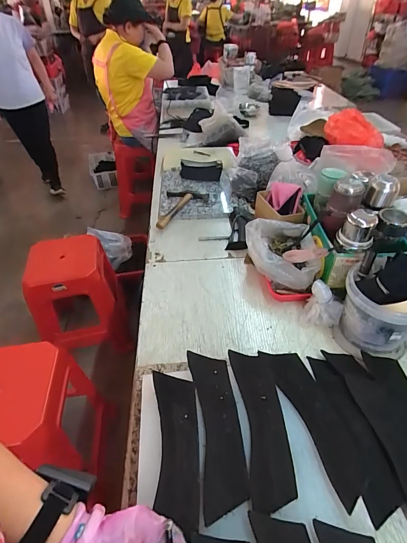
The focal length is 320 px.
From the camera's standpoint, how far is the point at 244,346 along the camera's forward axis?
692 mm

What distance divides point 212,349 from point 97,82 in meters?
2.124

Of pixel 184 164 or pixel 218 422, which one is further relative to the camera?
pixel 184 164

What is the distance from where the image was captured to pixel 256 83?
2.219 metres

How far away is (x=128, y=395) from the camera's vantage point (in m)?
1.466

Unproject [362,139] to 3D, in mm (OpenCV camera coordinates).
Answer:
(573, -475, 1152)

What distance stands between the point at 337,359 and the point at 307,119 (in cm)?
111.5

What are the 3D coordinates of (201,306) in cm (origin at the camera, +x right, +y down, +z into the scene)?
(-0.6, 8.4, 77.0)

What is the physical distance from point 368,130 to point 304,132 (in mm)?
237

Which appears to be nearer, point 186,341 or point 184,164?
point 186,341

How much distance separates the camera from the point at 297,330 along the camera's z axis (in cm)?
72.1

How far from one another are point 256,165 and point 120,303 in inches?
35.24

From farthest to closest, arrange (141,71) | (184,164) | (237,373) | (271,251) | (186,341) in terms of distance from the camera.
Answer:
(141,71) > (184,164) > (271,251) > (186,341) > (237,373)

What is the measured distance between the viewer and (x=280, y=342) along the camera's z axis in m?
0.701

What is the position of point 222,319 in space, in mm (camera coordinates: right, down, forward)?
(44, 111, 745)

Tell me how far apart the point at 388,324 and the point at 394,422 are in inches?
6.43

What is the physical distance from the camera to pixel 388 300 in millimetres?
593

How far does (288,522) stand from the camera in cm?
39.6

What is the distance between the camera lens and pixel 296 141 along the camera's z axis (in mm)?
1361

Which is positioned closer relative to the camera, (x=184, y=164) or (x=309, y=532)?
(x=309, y=532)

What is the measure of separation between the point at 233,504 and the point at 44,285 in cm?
111.9

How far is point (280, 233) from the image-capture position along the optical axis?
84.4cm

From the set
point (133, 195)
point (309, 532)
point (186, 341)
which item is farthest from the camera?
point (133, 195)
